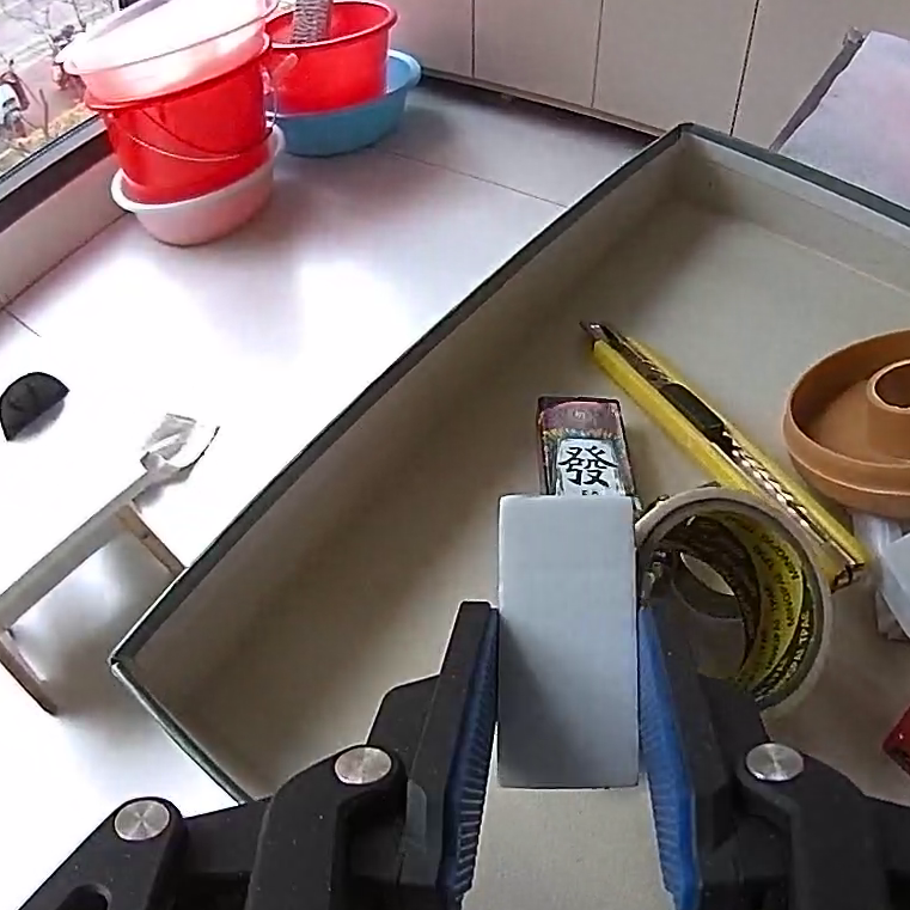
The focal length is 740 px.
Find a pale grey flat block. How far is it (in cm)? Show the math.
Pixel: (567, 642)
Opposite edges: (568, 493), (568, 789)
Span in pixels = 789 - 493 = 296 px
Physical span ≈ 5.1 cm
Depth = focal length * physical span / span in pixels = 740 * 5.1 / 296 = 12.7 cm
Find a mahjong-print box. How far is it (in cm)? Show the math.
Pixel: (587, 457)
Opposite edges: (538, 447), (628, 447)
Span in pixels = 628 - 538 = 90 px
Physical span ≈ 2.4 cm
Depth = focal length * physical span / span in pixels = 740 * 2.4 / 90 = 19.7 cm
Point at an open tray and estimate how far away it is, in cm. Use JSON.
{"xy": [367, 559], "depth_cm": 18.3}
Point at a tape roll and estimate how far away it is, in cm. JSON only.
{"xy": [743, 582], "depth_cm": 14.8}
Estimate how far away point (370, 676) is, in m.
0.16
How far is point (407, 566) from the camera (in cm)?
18.3
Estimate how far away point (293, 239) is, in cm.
114.0
